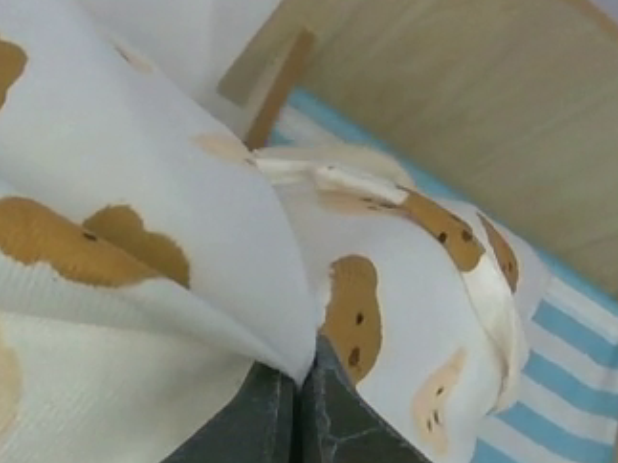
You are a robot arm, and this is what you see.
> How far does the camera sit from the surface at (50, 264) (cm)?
15.1 cm
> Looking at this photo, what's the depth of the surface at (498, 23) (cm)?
42.5 cm
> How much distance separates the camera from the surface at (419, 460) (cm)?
8.6 cm
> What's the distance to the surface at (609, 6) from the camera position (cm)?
65.3 cm
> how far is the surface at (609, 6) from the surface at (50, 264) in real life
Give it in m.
0.625 m
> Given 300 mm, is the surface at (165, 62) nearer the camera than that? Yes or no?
No
